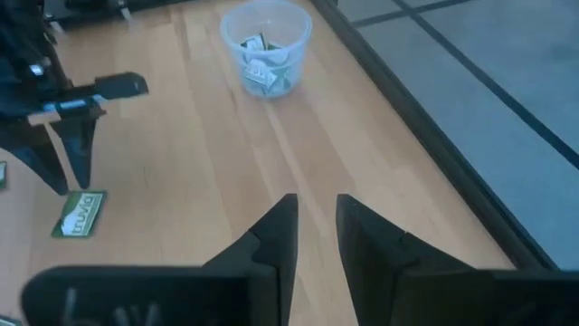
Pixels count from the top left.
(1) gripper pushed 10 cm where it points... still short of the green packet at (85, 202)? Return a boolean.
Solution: true
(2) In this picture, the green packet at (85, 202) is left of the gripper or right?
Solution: Left, I think.
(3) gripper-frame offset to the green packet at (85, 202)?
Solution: Shift 22.7 cm to the left, 9.2 cm down and 17.7 cm forward.
